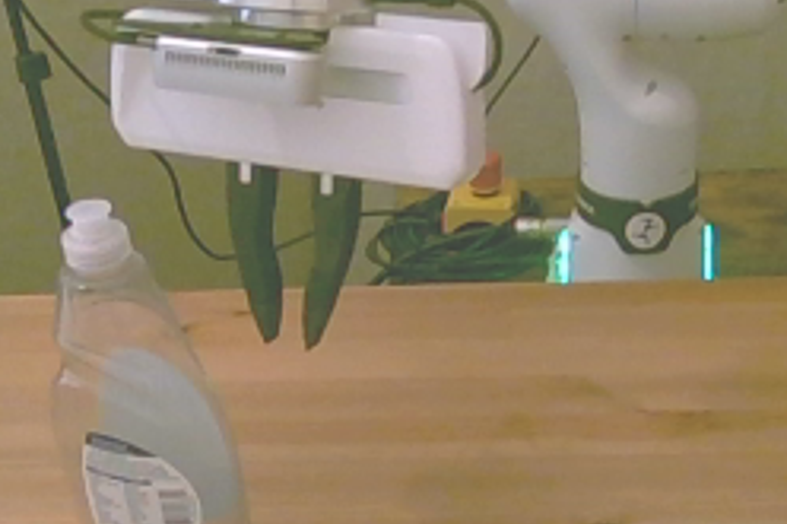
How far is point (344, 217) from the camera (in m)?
0.640
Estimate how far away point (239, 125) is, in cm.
63.1
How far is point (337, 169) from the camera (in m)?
0.629
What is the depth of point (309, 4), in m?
0.578
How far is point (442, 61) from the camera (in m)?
0.584
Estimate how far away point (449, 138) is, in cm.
59.5
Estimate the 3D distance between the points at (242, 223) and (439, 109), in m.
0.133
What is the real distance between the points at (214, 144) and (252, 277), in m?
0.074
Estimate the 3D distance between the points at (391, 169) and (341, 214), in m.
0.042
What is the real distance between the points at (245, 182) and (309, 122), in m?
0.055
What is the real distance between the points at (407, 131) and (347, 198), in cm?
5.3
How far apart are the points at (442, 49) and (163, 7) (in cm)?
14.5
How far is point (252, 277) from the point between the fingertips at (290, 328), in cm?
3.6
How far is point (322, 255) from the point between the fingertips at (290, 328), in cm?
5.5
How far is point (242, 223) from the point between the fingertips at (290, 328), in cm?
6.4
